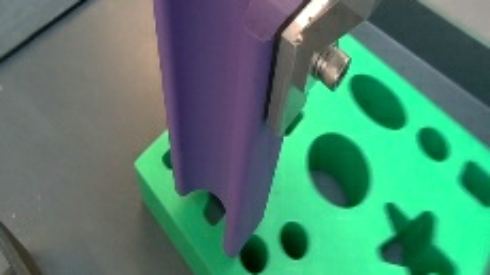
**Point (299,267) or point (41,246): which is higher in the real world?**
Point (299,267) is higher.

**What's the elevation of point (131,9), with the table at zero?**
Its height is 0.0 cm.

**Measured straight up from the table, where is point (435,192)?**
It's 4.9 cm up.

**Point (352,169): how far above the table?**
Its height is 2.8 cm.

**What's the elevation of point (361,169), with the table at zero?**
It's 3.9 cm up.

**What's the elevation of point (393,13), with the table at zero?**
Its height is 2.1 cm.

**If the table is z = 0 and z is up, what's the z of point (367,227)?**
It's 4.9 cm up.

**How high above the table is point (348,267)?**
Its height is 5.0 cm.

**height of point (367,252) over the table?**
Its height is 5.0 cm.

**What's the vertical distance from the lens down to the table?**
The camera is at 28.6 cm.

